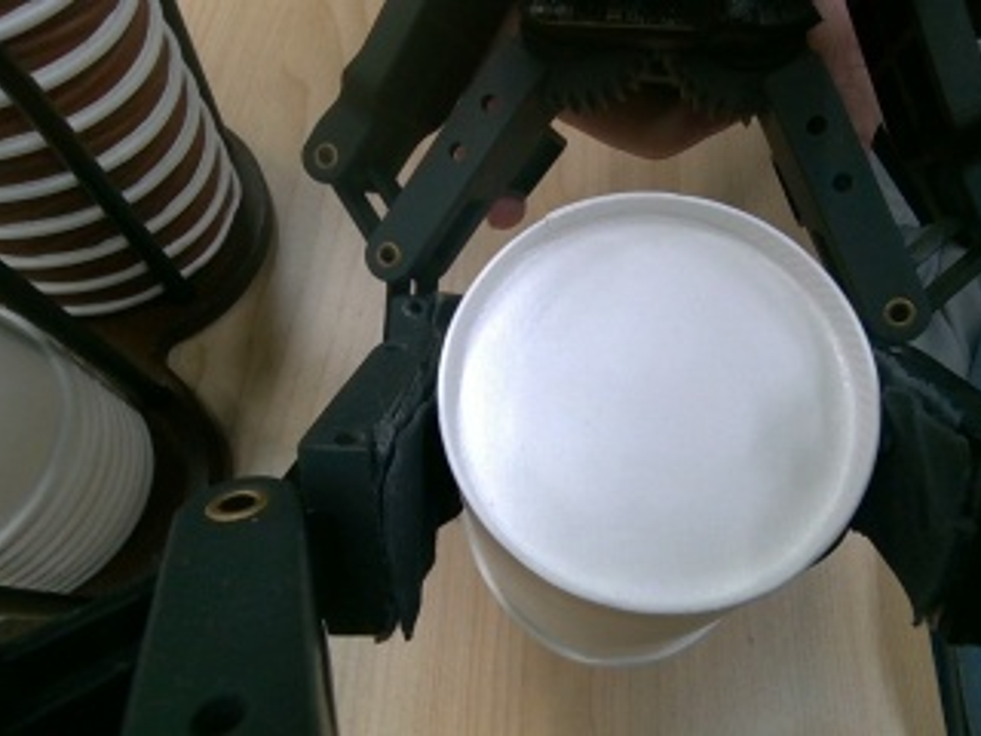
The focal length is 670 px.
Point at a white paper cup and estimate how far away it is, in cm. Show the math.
Pixel: (660, 397)
Edge pixels: (530, 229), (763, 593)
Span in pixels = sqrt((763 - 530)^2 + (593 - 229)^2) = 432 px
Actual span ≈ 5.3 cm
Depth = focal length * actual span / span in pixels = 670 * 5.3 / 432 = 8.2 cm
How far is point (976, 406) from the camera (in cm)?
7.9
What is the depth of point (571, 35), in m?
0.12
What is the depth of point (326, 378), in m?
0.23
